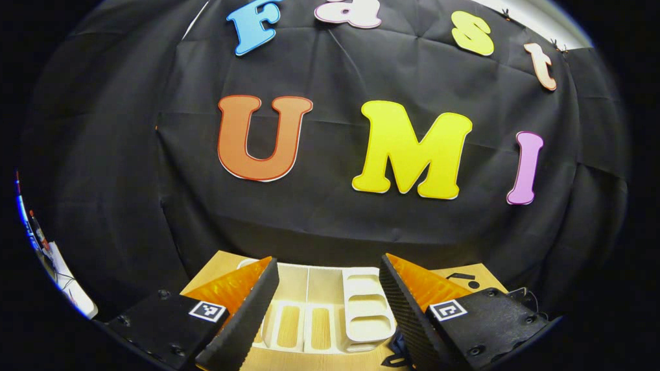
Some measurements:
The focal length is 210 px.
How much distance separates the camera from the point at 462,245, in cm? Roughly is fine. 63 centimetres
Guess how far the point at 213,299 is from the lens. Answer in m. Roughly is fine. 0.07 metres
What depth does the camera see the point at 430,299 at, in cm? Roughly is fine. 8 centimetres
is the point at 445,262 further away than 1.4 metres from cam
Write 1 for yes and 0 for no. 0
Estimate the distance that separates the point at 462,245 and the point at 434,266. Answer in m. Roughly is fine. 0.14 metres
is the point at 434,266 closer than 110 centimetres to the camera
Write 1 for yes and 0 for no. 1
